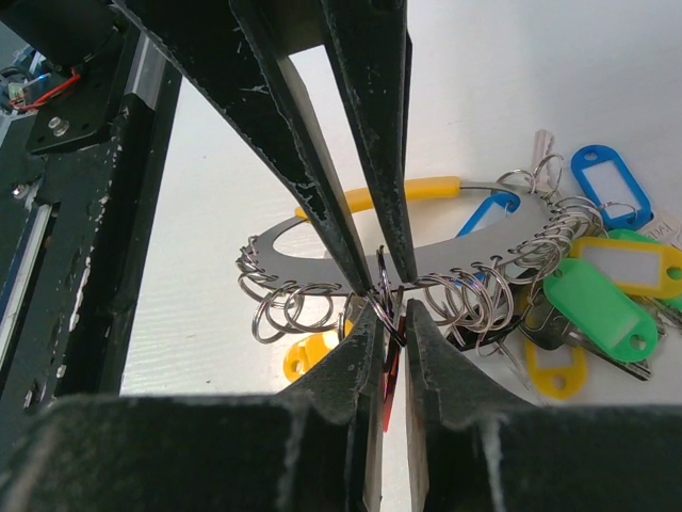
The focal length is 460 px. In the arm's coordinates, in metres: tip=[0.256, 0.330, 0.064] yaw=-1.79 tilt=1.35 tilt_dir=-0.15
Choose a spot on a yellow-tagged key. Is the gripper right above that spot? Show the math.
Yellow-tagged key: pixel (647, 267)
Going straight down, the gripper lands at: (395, 309)
Error right in the image ≈ 0.088 m
Error up in the image ≈ 0.025 m
Image right, in the arm's axes = (cos(yaw), sin(yaw)) = (cos(-1.79), sin(-1.79)) = (-0.217, -0.976)
Image up, in the arm's axes = (-sin(yaw), cos(yaw)) = (0.976, -0.217)
Move = error right * image right + error up * image up = 0.088 * (-0.217, -0.976) + 0.025 * (0.976, -0.217) = (0.005, -0.091) m
Goal = tip + move = (0.256, 0.330) + (0.005, -0.091) = (0.261, 0.239) m
Length of the move = sqrt(0.005^2 + (-0.091)^2) = 0.091 m
Lined up (within 0.02 m)? 0.091 >= 0.02, so no
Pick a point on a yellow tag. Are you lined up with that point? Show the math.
Yellow tag: pixel (558, 381)
Going straight down, the gripper lands at: (395, 309)
Error right in the image ≈ 0.049 m
Error up in the image ≈ -0.016 m
Image right, in the arm's axes = (cos(yaw), sin(yaw)) = (cos(-1.79), sin(-1.79)) = (-0.217, -0.976)
Image up, in the arm's axes = (-sin(yaw), cos(yaw)) = (0.976, -0.217)
Move = error right * image right + error up * image up = 0.049 * (-0.217, -0.976) + (-0.016) * (0.976, -0.217) = (-0.026, -0.044) m
Goal = tip + move = (0.256, 0.330) + (-0.026, -0.044) = (0.230, 0.286) m
Length of the move = sqrt((-0.026)^2 + (-0.044)^2) = 0.051 m
Lined up (within 0.02 m)? 0.051 >= 0.02, so no
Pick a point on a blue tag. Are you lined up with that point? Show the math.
Blue tag: pixel (609, 186)
Going straight down, the gripper lands at: (395, 309)
Error right in the image ≈ 0.083 m
Error up in the image ≈ 0.070 m
Image right, in the arm's axes = (cos(yaw), sin(yaw)) = (cos(-1.79), sin(-1.79)) = (-0.217, -0.976)
Image up, in the arm's axes = (-sin(yaw), cos(yaw)) = (0.976, -0.217)
Move = error right * image right + error up * image up = 0.083 * (-0.217, -0.976) + 0.070 * (0.976, -0.217) = (0.050, -0.096) m
Goal = tip + move = (0.256, 0.330) + (0.050, -0.096) = (0.306, 0.234) m
Length of the move = sqrt(0.050^2 + (-0.096)^2) = 0.108 m
Lined up (within 0.02 m)? 0.108 >= 0.02, so no
